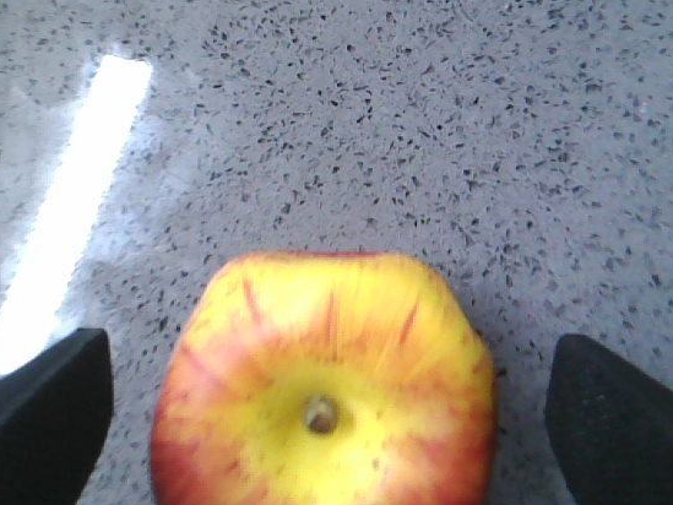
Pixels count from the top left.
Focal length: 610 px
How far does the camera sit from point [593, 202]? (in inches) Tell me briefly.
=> The camera is 7.0 inches from point [593, 202].
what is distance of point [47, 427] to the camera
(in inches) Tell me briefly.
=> Close to 3.7 inches.
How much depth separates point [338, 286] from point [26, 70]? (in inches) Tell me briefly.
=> 3.0 inches behind.
